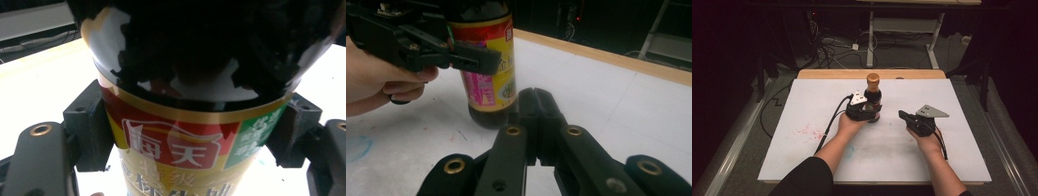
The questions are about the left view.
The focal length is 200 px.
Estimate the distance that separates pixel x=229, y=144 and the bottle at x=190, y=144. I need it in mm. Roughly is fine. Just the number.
13
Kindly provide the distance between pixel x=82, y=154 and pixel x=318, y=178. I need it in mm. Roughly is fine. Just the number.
89
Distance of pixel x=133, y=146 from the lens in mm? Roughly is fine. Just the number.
73
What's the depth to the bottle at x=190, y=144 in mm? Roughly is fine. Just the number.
64
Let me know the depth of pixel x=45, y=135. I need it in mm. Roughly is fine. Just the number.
69
